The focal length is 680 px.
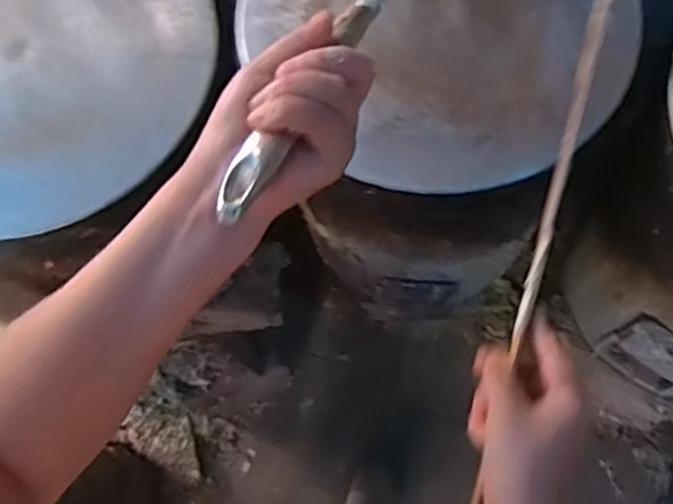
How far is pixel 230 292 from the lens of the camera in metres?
1.037

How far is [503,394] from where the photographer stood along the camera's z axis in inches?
17.84

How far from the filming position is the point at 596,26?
0.519 metres

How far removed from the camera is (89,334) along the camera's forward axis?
1.143 feet

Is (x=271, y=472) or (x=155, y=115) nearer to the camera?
(x=155, y=115)

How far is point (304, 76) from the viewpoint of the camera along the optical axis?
1.090 ft

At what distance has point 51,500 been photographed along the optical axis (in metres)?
0.377

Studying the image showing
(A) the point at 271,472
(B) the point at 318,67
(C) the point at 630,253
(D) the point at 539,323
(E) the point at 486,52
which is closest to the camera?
(B) the point at 318,67

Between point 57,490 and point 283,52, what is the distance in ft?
0.872

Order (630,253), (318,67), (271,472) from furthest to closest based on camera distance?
(271,472) > (630,253) > (318,67)

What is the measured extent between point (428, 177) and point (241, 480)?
1012 mm

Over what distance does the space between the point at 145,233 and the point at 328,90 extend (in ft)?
0.392

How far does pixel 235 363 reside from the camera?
3.748 feet

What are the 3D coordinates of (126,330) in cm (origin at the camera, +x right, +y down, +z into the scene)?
(-10.7, 4.0, 35.2)

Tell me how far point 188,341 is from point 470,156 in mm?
693

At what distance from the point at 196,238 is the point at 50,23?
430mm

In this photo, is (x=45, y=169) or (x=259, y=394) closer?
(x=45, y=169)

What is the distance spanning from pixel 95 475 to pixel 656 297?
107.7 centimetres

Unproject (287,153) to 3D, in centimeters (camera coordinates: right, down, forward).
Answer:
(-2.4, -4.9, 33.6)

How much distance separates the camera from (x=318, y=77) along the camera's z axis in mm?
333

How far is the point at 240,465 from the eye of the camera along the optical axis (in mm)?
1404

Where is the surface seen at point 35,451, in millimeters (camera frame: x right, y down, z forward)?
(-155, 102, 359)

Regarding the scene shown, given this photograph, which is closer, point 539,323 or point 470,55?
point 539,323
